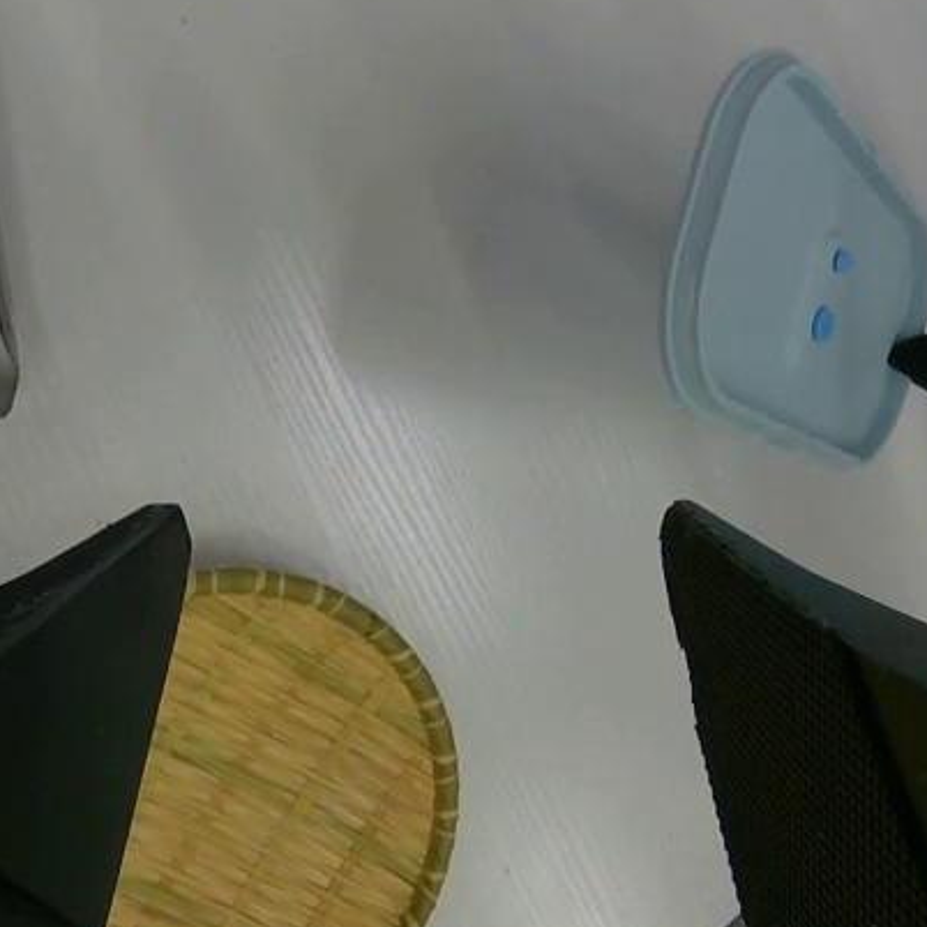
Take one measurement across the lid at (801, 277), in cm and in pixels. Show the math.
Real span ≈ 9.8 cm
Edges: (766, 437), (840, 108)
Span in pixels = sqrt((840 - 766)^2 + (437 - 108)^2) = 337 px
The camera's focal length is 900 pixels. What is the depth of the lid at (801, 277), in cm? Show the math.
Depth = focal length * real span / span in pixels = 900 * 9.8 / 337 = 26.2 cm
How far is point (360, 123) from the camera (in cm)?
32.3
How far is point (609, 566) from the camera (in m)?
0.375
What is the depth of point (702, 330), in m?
0.232
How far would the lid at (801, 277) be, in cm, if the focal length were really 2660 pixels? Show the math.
Depth = focal length * real span / span in pixels = 2660 * 9.8 / 337 = 77.4 cm
